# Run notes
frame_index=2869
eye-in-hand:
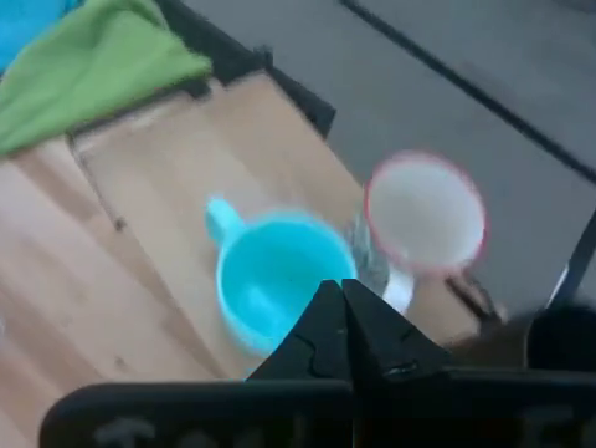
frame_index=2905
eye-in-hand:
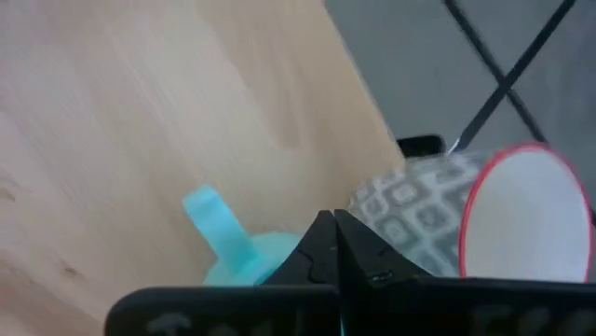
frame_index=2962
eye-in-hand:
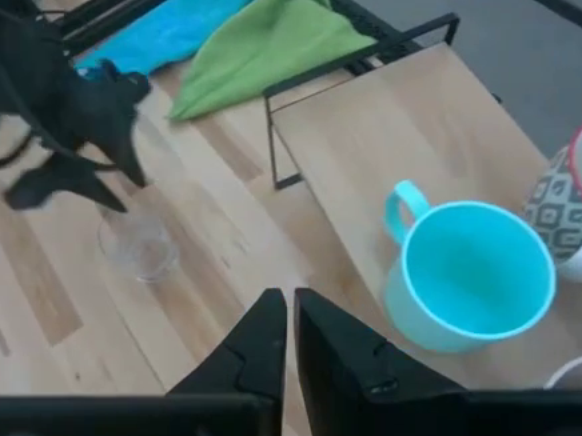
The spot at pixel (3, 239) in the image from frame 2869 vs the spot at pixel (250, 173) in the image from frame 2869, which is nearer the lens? spot at pixel (250, 173) in the image from frame 2869
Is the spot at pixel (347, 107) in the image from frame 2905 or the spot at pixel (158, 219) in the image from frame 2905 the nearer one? spot at pixel (158, 219) in the image from frame 2905
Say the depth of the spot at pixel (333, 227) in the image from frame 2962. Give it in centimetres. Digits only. 38.3
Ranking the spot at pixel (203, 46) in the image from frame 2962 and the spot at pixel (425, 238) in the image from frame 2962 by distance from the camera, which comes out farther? spot at pixel (203, 46) in the image from frame 2962
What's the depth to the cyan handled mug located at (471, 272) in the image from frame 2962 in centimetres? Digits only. 32.1
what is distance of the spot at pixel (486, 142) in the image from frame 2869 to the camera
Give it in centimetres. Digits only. 180.4
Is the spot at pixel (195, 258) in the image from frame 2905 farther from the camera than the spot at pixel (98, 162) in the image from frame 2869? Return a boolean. false
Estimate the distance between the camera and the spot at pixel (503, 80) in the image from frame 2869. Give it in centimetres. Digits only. 199.2
